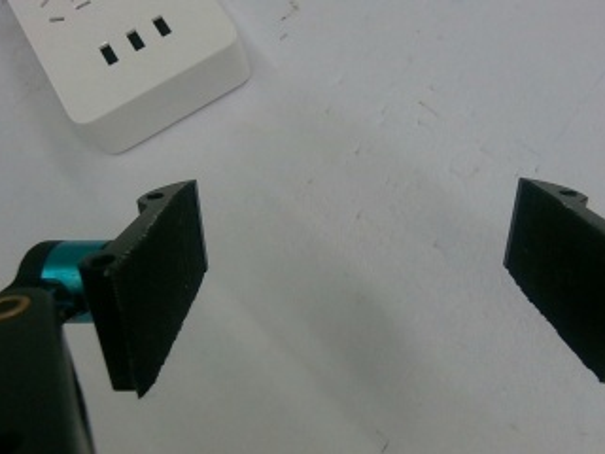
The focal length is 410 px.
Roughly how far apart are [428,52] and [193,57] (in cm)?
12.1

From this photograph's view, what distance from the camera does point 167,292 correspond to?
92 mm

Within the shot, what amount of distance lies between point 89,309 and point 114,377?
15 mm

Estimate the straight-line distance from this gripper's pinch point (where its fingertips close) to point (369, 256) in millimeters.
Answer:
78

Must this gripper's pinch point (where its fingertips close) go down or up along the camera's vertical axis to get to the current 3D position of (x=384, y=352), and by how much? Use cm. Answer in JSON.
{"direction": "down", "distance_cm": 4.6}

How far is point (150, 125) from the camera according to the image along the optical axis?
203mm

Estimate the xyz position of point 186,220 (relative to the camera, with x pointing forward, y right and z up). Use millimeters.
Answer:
(106, -30, 2)

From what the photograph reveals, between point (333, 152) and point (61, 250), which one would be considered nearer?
point (61, 250)

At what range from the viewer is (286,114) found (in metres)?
0.211

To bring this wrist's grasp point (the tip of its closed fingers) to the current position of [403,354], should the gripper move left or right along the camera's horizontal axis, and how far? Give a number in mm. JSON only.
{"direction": "right", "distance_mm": 29}

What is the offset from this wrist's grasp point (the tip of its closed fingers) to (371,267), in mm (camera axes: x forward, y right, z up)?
(75, 17, -10)

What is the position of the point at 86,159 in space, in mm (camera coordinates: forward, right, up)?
(210, -108, 34)

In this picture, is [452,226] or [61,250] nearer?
[61,250]

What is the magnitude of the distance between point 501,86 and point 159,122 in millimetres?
175

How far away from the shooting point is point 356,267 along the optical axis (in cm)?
18.7

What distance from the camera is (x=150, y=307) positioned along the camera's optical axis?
0.274 feet

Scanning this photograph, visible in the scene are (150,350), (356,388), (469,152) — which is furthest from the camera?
(469,152)

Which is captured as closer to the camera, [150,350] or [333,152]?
[150,350]

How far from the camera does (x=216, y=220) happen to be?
0.198 meters

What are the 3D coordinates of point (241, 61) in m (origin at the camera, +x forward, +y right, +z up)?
(0.202, -0.030, 0.081)

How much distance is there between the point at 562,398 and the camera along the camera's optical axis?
16.6 centimetres

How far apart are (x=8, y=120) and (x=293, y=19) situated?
0.527ft

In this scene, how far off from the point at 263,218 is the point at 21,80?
15.6 centimetres

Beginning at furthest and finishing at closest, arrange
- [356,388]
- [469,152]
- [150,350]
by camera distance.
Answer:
[469,152] > [356,388] > [150,350]

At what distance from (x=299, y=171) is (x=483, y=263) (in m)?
0.097

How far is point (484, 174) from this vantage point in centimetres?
19.5

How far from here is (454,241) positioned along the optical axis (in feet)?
0.614
